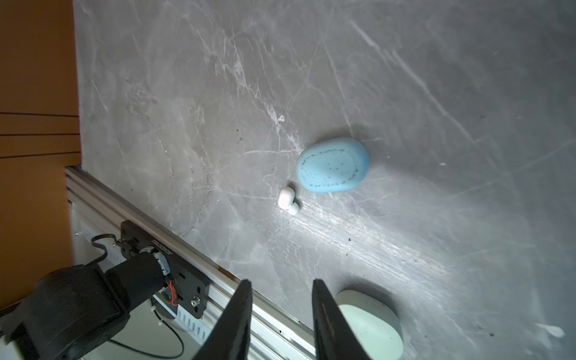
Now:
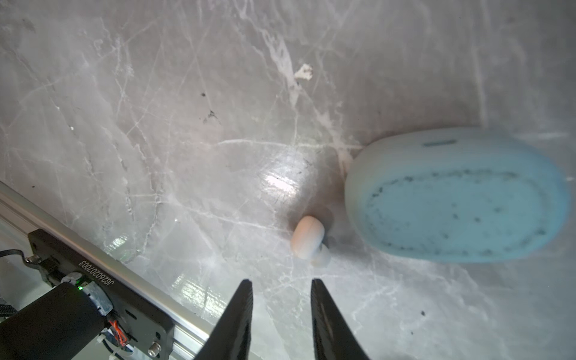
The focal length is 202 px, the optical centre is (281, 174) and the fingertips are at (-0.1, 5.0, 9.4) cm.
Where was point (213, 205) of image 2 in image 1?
[239, 188]
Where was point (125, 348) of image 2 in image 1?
[173, 307]
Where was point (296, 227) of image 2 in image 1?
[280, 194]
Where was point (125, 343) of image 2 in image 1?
[174, 303]
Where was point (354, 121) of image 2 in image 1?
[303, 138]
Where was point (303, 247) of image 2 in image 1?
[283, 203]
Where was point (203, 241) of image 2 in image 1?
[233, 212]
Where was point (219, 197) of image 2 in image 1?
[243, 183]
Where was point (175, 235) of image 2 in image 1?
[217, 210]
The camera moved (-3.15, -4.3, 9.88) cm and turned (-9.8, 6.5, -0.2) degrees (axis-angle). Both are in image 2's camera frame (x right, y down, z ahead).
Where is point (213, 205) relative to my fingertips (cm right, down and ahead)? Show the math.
In image 1: (239, 188)
Lens distortion: small
With the camera's turn undone = (239, 188) rotated by (9.8, -6.5, 0.2) degrees = (214, 153)
Parallax in y = 153 - 205 = -52 px
Pixels from centre = 153 - 174 = -21 px
Depth = (focal length · move down - pixels from centre · move ahead) / parallax = (202 · (-4.3) - (-21) · 9.88) / (-52) = (-868.6 - (-207.48)) / (-52) = -661.12 / (-52) = 12.7 cm
Right of the camera ≈ -4.3 cm
Down from the camera ≈ 1.8 cm
Offset = (right, down, depth) - fingertips = (-4.3, 1.8, 12.7) - (-0.1, 5.0, 9.4) = (-4.2, -3.2, 3.3) cm
Between the fingers? no
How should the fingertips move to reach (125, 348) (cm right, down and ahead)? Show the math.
In image 1: (173, 307)
Lens distortion: small
With the camera's turn undone = (173, 307) rotated by (9.8, -6.5, 0.2) degrees = (153, 269)
Parallax in y = 269 - 348 = -79 px
Pixels from centre = 269 - 174 = 95 px
Depth = (focal length · move down - pixels from centre · move ahead) / parallax = (202 · (-4.3) - 95 · 9.88) / (-79) = (-868.6 - 938.6) / (-79) = -1807.2 / (-79) = 22.9 cm
Right of the camera ≈ -17.7 cm
Down from the camera ≈ 18.5 cm
Offset = (right, down, depth) - fingertips = (-17.7, 18.5, 22.9) - (-0.1, 5.0, 9.4) = (-17.6, 13.5, 13.5) cm
Between the fingers? no
